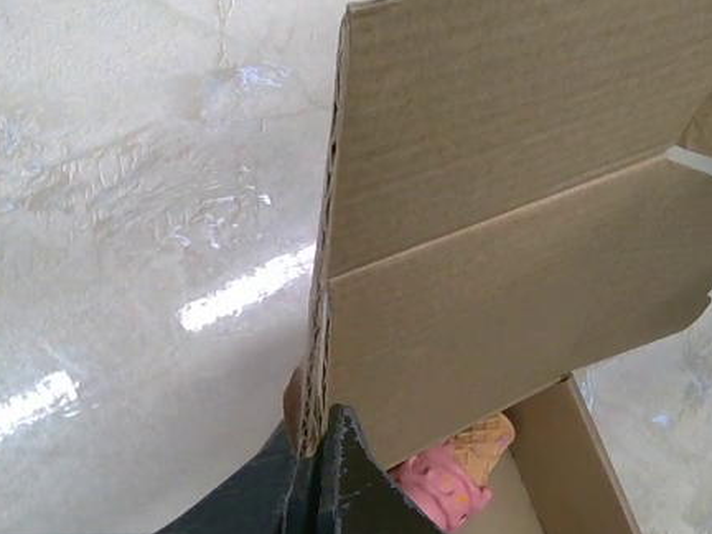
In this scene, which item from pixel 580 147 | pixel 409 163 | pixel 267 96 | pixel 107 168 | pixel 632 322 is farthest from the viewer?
pixel 267 96

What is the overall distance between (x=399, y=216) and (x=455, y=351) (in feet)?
0.208

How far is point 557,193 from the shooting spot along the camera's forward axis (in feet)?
0.488

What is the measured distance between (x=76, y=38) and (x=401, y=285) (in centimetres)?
21.5

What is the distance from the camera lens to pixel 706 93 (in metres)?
0.148

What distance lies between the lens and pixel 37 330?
0.253 metres

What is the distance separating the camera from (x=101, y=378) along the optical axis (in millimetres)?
256

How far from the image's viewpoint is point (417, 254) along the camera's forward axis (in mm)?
137

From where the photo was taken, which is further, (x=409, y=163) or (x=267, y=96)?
(x=267, y=96)

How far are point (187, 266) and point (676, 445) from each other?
25.0cm

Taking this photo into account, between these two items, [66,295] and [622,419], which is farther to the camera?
[622,419]

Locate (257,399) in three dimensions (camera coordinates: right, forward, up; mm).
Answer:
(-41, 268, -56)

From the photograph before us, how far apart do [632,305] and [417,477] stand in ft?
0.330

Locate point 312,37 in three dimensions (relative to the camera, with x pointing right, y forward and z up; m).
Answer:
(-0.020, 0.306, 0.107)

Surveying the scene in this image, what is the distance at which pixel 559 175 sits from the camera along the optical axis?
14.3 centimetres

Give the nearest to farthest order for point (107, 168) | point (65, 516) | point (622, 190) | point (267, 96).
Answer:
point (622, 190) → point (65, 516) → point (107, 168) → point (267, 96)

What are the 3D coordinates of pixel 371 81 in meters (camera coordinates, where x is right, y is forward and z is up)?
(0.002, 0.097, 0.027)

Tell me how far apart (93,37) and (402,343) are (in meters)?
0.211

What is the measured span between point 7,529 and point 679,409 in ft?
1.005

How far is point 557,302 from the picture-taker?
18.3cm

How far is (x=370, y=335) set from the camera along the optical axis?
0.489 ft

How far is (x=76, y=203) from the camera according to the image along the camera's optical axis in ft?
0.875

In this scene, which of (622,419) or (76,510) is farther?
(622,419)
